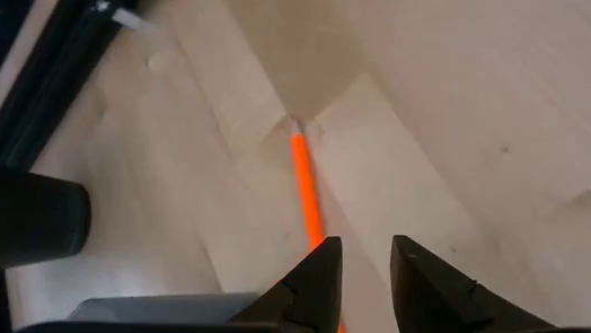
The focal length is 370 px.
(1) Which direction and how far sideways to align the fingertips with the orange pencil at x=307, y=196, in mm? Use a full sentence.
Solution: The arm's lateral step to align the jaws with the orange pencil at x=307, y=196 is 24 mm left.
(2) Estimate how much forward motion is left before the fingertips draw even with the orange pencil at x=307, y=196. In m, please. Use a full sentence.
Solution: Depth-wise, along the approach, the orange pencil at x=307, y=196 lies in front of the fingers by 0.069 m.
